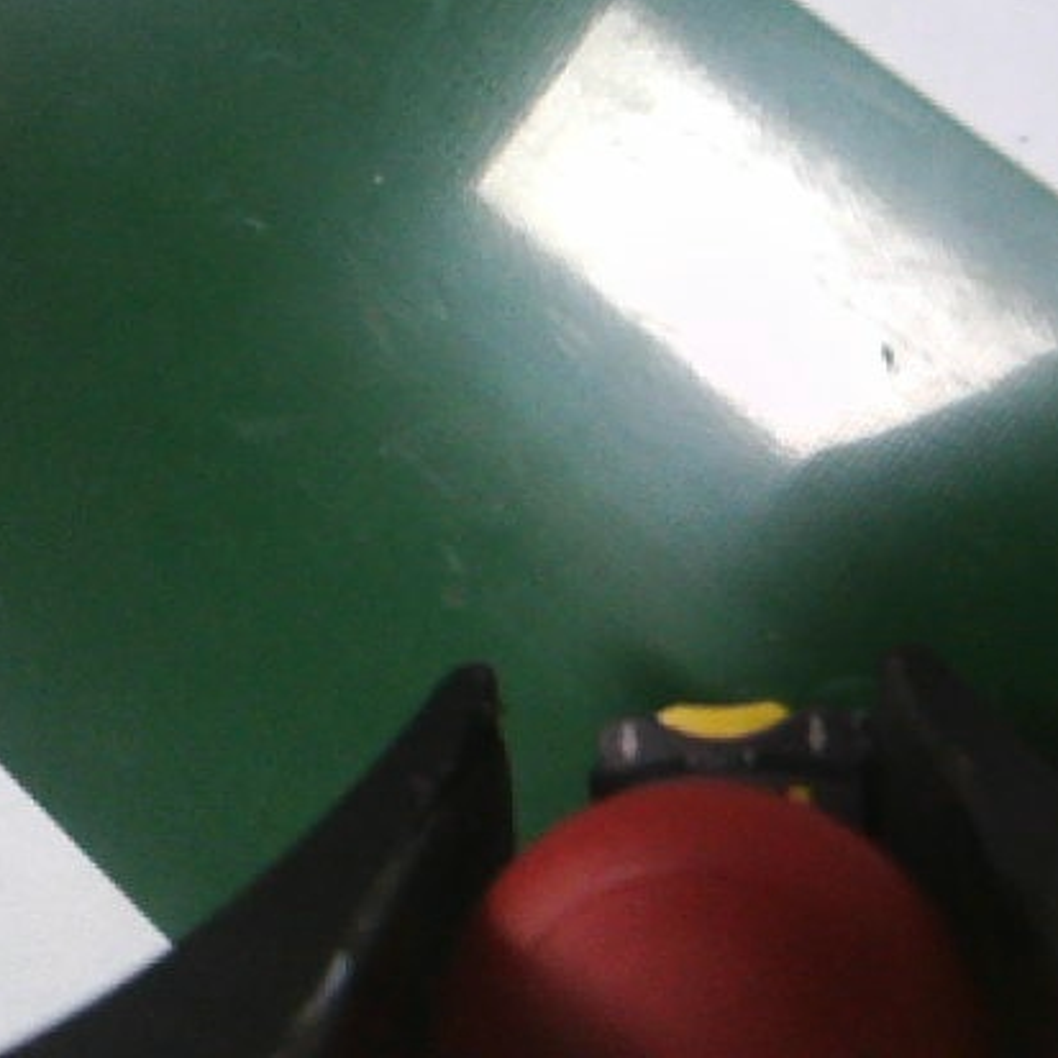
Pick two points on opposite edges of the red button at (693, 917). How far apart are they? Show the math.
Physical size ≈ 3.2 cm
Edge pixels: (480, 917), (936, 917)
Size in the image = 936 - 480 = 456 px
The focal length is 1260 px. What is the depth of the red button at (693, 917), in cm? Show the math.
Depth = focal length × physical size / size in the image = 1260 × 3.2 / 456 = 8.8 cm
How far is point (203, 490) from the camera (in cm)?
17.5
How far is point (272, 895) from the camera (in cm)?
7.8
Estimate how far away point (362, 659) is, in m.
0.168
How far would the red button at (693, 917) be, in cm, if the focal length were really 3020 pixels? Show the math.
Depth = focal length × physical size / size in the image = 3020 × 3.2 / 456 = 21.2 cm
